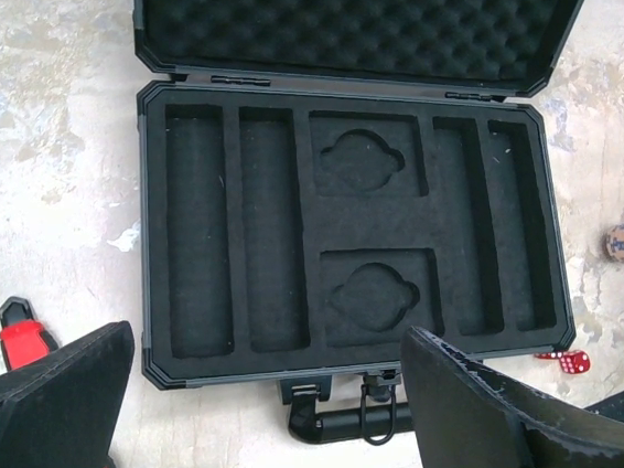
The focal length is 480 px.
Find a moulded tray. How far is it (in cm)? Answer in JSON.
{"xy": [350, 213], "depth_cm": 34.7}
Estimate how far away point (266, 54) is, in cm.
35.3
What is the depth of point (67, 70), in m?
0.368
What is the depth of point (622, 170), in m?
0.489
